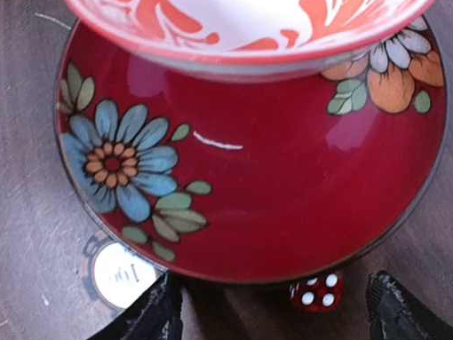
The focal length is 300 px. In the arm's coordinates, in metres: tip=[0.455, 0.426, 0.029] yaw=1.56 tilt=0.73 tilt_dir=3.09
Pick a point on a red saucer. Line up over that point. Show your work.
Red saucer: at (268, 182)
Going straight down, the gripper lands at: (273, 284)
Gap right in the picture: about -0.001 m
Gap up in the picture: about 0.038 m
Picture right, in the arm's axes = (cos(yaw), sin(yaw)) = (cos(1.56), sin(1.56)) = (0.011, 1.000)
Picture up, in the arm's axes = (-sin(yaw), cos(yaw)) = (-1.000, 0.011)
Move = gap right * picture right + gap up * picture up = -0.001 * (0.011, 1.000) + 0.038 * (-1.000, 0.011) = (-0.038, -0.001) m
New position = tip + move = (0.455, 0.426) + (-0.038, -0.001) = (0.417, 0.425) m
Length of the move = sqrt((-0.038)^2 + (-0.001)^2) = 0.038 m
Lined up to begin with (within 0.02 m)? 0.038 >= 0.02, so no
